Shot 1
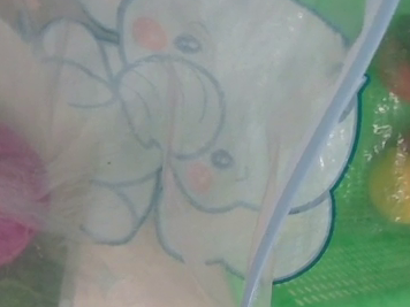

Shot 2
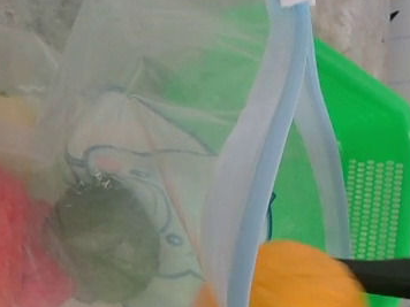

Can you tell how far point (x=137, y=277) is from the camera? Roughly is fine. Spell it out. Three hundred thirty-seven millimetres
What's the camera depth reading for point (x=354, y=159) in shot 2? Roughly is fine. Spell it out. Five hundred ninety-three millimetres
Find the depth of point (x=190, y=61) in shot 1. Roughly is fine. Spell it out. Three hundred thirty-seven millimetres
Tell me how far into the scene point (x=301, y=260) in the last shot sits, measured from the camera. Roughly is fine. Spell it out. One hundred thirty-one millimetres
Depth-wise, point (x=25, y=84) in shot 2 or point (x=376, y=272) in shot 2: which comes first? Point (x=376, y=272) in shot 2
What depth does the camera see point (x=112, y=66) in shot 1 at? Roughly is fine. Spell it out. Three hundred fourteen millimetres
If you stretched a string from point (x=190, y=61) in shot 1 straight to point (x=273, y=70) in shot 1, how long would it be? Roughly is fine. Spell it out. Sixty-eight millimetres
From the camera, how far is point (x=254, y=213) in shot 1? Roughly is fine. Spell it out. Three hundred thirty-seven millimetres
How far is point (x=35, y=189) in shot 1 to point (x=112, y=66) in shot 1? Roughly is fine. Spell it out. Ninety-five millimetres
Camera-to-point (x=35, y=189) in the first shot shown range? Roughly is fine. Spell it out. Two hundred ninety-two millimetres
